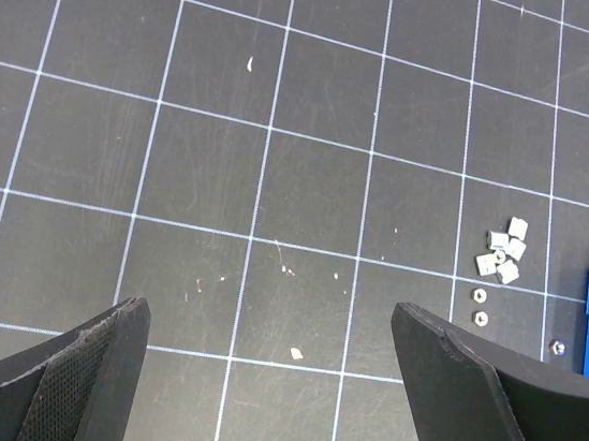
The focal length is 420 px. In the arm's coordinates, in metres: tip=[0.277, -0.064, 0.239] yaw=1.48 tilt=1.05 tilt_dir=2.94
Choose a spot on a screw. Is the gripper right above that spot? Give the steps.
Screw: pixel (556, 346)
Spot straight below the gripper: (221, 322)
Gap right in the picture ≈ 0.345 m
Gap up in the picture ≈ -0.025 m
Picture right, in the arm's axes = (cos(yaw), sin(yaw)) = (cos(1.48), sin(1.48)) = (0.091, 0.996)
Picture up, in the arm's axes = (-sin(yaw), cos(yaw)) = (-0.996, 0.091)
Move = gap right × picture right + gap up × picture up = 0.345 × (0.091, 0.996) + (-0.025) × (-0.996, 0.091) = (0.056, 0.341) m
Target = tip + move = (0.277, -0.064) + (0.056, 0.341) = (0.333, 0.277) m
Length of the move = √(0.056² + 0.341²) = 0.346 m
Lined up (within 0.02 m)? 0.346 ≥ 0.02, so no
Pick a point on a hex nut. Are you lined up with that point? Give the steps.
Hex nut: pixel (477, 294)
Spot straight below the gripper: (221, 322)
Gap right in the picture ≈ 0.255 m
Gap up in the picture ≈ 0.027 m
Picture right, in the arm's axes = (cos(yaw), sin(yaw)) = (cos(1.48), sin(1.48)) = (0.091, 0.996)
Picture up, in the arm's axes = (-sin(yaw), cos(yaw)) = (-0.996, 0.091)
Move = gap right × picture right + gap up × picture up = 0.255 × (0.091, 0.996) + 0.027 × (-0.996, 0.091) = (-0.004, 0.256) m
Target = tip + move = (0.277, -0.064) + (-0.004, 0.256) = (0.273, 0.192) m
Length of the move = √((-0.004)² + 0.256²) = 0.256 m
Lined up (within 0.02 m)? 0.256 ≥ 0.02, so no
